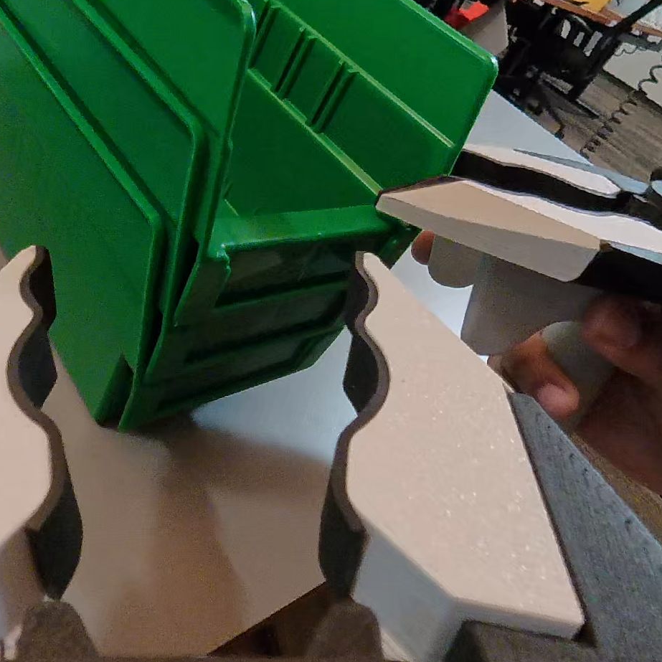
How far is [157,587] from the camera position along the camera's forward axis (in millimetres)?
179

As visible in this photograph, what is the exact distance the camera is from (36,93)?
166mm

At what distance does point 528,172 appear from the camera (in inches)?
9.13

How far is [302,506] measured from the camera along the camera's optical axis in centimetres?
23.1

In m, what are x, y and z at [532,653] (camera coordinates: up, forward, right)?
(-0.032, 0.065, 0.019)

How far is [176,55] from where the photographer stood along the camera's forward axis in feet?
0.407

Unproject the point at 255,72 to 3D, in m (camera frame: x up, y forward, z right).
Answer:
(0.109, 0.238, -0.035)

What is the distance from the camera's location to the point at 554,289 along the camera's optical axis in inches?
8.64

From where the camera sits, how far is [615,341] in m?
0.224

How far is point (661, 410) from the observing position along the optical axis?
0.252 meters

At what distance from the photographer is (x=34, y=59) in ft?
0.528
